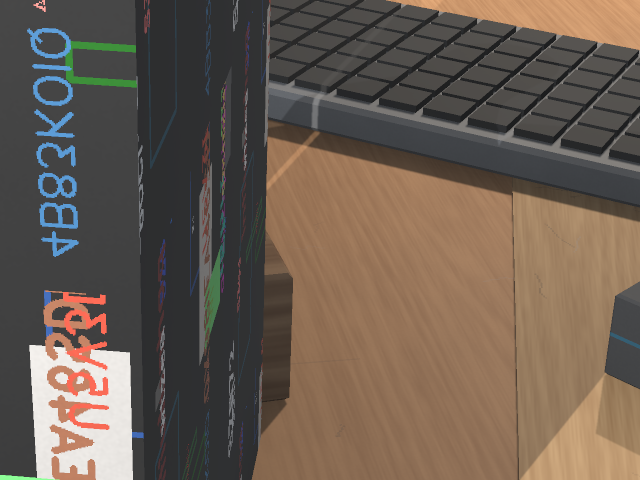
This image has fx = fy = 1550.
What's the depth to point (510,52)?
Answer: 26.2 inches
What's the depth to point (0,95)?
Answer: 8.3 inches
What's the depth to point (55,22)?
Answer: 8.1 inches
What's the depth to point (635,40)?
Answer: 29.1 inches
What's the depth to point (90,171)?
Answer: 8.5 inches
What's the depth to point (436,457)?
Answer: 16.9 inches
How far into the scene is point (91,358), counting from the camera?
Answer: 9.1 inches
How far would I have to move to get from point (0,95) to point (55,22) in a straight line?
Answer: 0.5 inches
